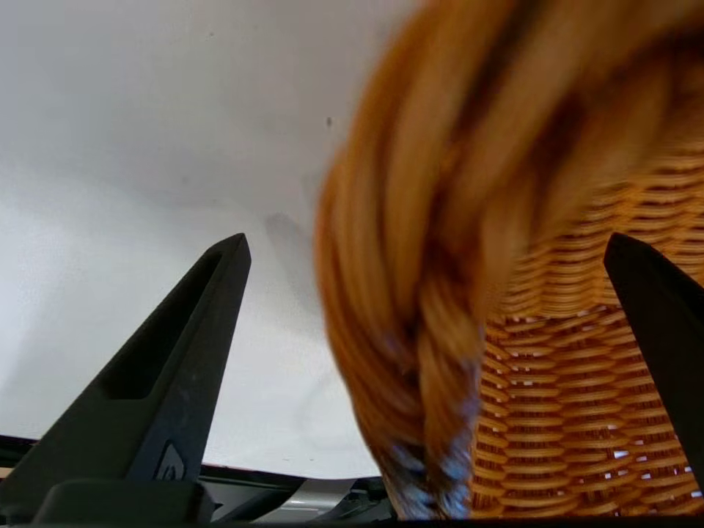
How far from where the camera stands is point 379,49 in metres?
0.115

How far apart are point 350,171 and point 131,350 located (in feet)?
0.256

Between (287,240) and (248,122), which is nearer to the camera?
(248,122)

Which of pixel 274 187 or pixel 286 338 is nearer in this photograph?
pixel 274 187

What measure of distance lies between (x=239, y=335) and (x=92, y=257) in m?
0.061

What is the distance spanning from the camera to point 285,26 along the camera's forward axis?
11.0 cm

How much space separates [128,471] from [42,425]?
8.06 inches

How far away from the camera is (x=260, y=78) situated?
0.389 feet

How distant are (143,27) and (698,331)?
12.9cm

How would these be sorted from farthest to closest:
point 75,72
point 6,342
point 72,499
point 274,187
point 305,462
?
point 305,462, point 6,342, point 274,187, point 75,72, point 72,499

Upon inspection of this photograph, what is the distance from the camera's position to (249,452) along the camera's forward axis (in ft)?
0.911

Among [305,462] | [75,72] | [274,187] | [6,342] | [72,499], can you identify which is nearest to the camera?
[72,499]

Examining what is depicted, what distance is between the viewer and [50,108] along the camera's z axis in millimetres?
121

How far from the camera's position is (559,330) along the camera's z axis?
184 millimetres

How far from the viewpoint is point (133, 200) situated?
14.2 centimetres

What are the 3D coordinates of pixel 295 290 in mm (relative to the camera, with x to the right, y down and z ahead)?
(-20, 10, 177)

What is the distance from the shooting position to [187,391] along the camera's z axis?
0.086 m

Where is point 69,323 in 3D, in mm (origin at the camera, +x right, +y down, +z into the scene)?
(-101, 22, 180)

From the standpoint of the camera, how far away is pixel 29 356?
0.192 m

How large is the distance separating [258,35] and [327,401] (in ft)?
0.593

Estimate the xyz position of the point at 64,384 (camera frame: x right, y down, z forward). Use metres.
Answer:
(-0.119, 0.051, 0.209)
